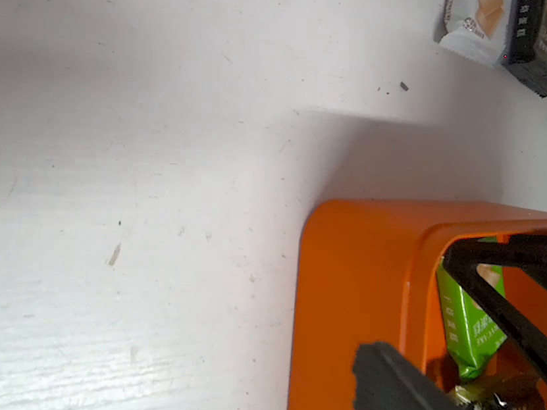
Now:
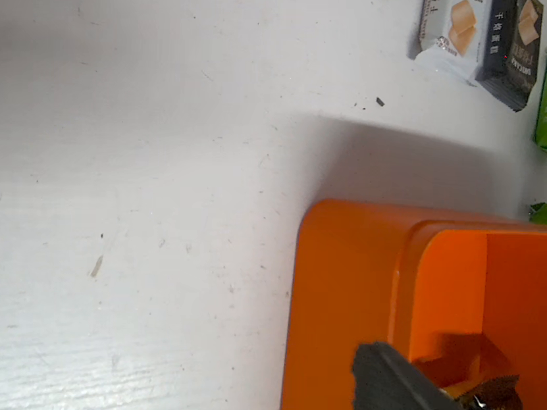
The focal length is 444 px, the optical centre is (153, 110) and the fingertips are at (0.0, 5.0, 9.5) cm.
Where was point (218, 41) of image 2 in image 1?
[238, 21]
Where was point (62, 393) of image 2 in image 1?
[80, 385]
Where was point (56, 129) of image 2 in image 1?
[72, 113]
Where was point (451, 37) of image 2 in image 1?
[479, 18]
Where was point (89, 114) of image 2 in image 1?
[106, 97]
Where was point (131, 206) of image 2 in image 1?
[149, 193]
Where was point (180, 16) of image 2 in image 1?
out of view
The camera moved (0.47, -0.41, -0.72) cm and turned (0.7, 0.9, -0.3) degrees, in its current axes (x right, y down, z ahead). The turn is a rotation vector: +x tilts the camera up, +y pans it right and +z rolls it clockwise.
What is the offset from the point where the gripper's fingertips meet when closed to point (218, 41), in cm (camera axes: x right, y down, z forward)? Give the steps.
In image 1: (238, 21)
Lens distortion: small, but non-square pixels can throw off triangulation
Depth by eye ≈ 20.4 cm
Right of the camera ≈ 3.0 cm
Down from the camera ≈ -3.0 cm
From the fingertips = (right, down, depth) − fingertips = (3.0, -3.0, 20.4) − (0.0, 5.0, 9.5) = (3.0, -8.0, 10.9) cm
Is that point where the fingertips would close? no
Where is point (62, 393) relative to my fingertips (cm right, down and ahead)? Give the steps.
In image 1: (80, 385)
Lens distortion: small
With the camera's turn undone = (80, 385) rotated by (-0.7, -0.9, 0.3) degrees = (71, 393)
Disparity in x = 71 − 62 = 9 px, too small to triangulate
Depth by eye ≈ 16.9 cm
Right of the camera ≈ -3.5 cm
Down from the camera ≈ 10.1 cm
From the fingertips = (right, down, depth) − fingertips = (-3.5, 10.1, 16.9) − (0.0, 5.0, 9.5) = (-3.5, 5.1, 7.4) cm
Is that point where the fingertips would close? no
